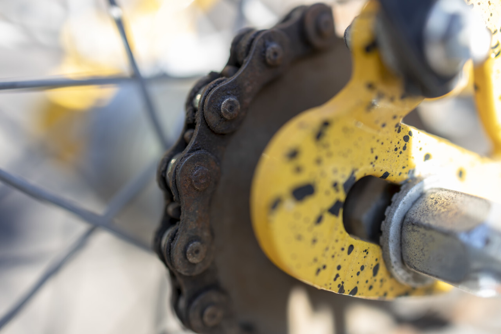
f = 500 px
- Say how far the bicycle chain @ [206, 154] is from the chrome metal part @ [395, 233]. Answer in inches.
- 1.3 inches.
- Before I do anything, I need to know how wide the bicycle chain is. Answer in inches.
- 0.3 inches.
